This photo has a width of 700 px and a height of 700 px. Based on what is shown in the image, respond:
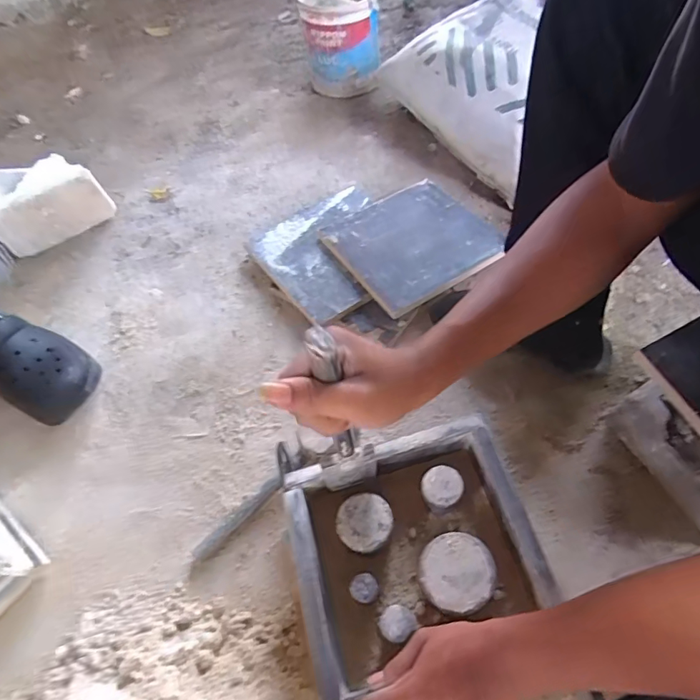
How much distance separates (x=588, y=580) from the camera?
21.48 inches

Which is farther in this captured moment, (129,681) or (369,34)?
(369,34)

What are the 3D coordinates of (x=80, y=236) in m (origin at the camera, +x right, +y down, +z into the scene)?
(-0.508, -0.217, 0.935)

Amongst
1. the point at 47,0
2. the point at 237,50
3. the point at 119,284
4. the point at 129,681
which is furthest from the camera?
the point at 47,0

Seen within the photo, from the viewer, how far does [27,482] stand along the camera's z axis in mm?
681

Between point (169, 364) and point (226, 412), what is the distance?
0.130 m

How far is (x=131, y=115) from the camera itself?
112.0 cm

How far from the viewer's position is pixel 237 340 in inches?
30.41

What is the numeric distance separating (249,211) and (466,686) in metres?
0.836

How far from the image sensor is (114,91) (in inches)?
48.40

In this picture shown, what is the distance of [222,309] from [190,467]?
10.51 inches

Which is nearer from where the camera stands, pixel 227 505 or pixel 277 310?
pixel 227 505

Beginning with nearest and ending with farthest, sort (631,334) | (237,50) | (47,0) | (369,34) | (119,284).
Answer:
1. (631,334)
2. (119,284)
3. (369,34)
4. (237,50)
5. (47,0)

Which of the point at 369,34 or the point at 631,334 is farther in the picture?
the point at 369,34

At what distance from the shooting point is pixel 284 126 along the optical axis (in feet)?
3.507

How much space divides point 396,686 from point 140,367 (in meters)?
0.573

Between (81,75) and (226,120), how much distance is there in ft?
1.585

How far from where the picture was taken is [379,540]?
0.493 meters

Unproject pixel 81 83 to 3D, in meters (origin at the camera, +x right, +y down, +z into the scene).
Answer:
(-0.692, -0.695, 1.277)

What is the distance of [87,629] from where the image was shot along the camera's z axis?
57.6cm

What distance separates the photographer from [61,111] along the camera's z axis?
1.222 m

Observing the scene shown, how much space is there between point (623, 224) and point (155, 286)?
0.737 metres

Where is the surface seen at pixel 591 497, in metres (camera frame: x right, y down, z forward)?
(0.315, 0.191, 0.589)
